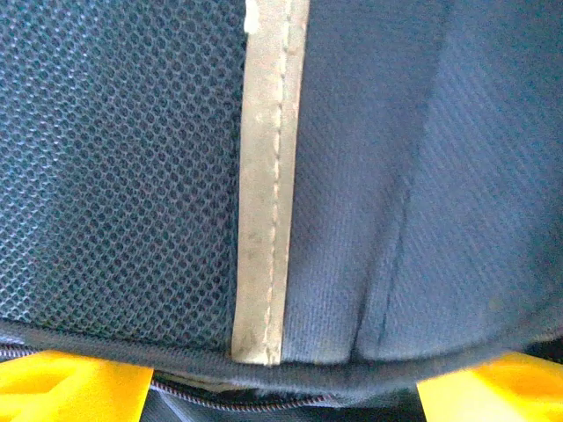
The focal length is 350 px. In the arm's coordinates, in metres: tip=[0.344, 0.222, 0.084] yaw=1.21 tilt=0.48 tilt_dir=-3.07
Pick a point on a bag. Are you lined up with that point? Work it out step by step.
Bag: at (353, 177)
Going straight down, the gripper lands at: (283, 347)
Gap right in the image ≈ 0.019 m
Gap up in the image ≈ 0.044 m
Image right, in the arm's axes = (cos(yaw), sin(yaw)) = (cos(1.21), sin(1.21)) = (0.353, 0.936)
Image up, in the arm's axes = (-sin(yaw), cos(yaw)) = (-0.936, 0.353)
Move = gap right × image right + gap up × image up = 0.019 × (0.353, 0.936) + 0.044 × (-0.936, 0.353) = (-0.034, 0.033) m
New position = tip + move = (0.344, 0.222) + (-0.034, 0.033) = (0.310, 0.255) m
Length of the move = √((-0.034)² + 0.033²) = 0.047 m
Lined up (within 0.02 m)? 0.047 ≥ 0.02, so no
